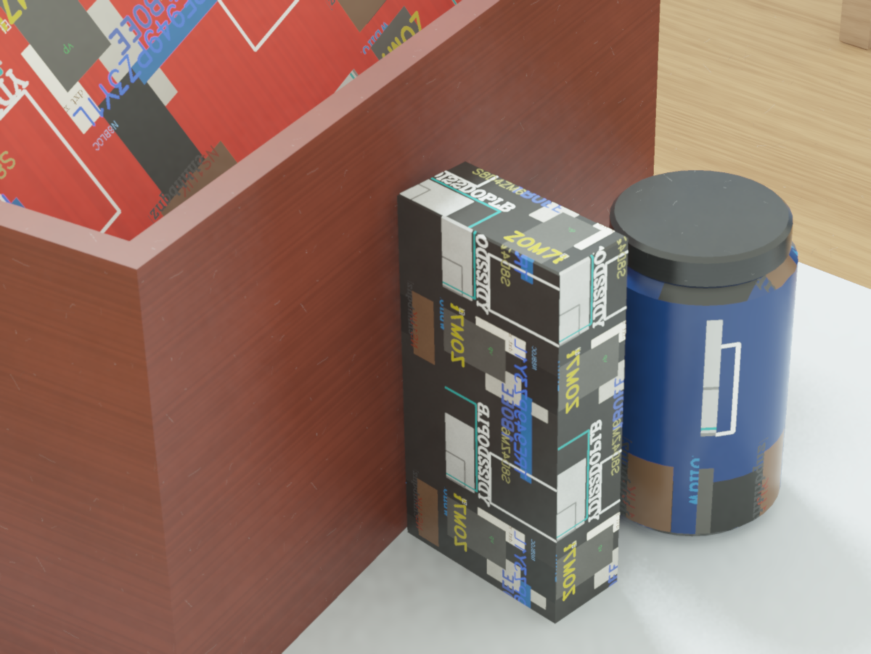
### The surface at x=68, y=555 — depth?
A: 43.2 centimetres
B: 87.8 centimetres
B: 87.8 centimetres

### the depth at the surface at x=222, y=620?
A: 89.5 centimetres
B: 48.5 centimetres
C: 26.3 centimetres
A: 89.5 centimetres

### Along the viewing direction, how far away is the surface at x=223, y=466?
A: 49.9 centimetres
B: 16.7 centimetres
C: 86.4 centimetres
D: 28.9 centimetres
C: 86.4 centimetres

